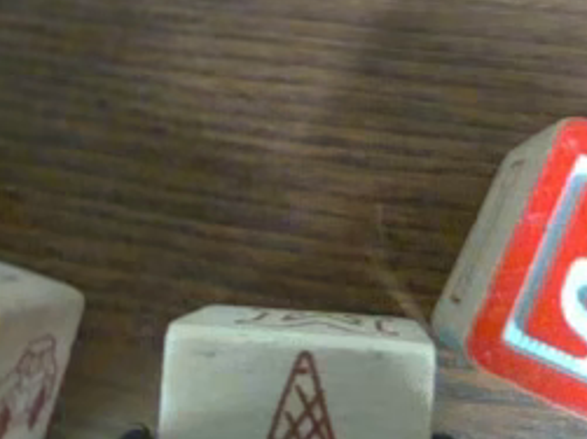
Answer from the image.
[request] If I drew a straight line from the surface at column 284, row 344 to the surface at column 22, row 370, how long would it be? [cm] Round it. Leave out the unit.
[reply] 4
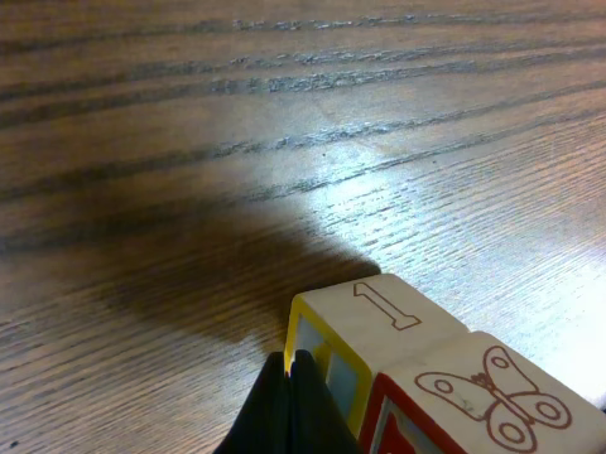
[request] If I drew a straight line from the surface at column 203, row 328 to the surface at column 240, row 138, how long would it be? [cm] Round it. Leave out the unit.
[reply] 4
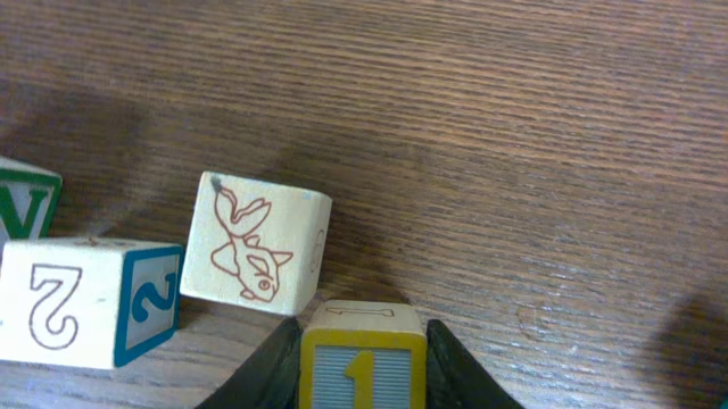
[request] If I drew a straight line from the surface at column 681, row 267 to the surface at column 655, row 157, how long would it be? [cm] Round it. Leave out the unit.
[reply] 4
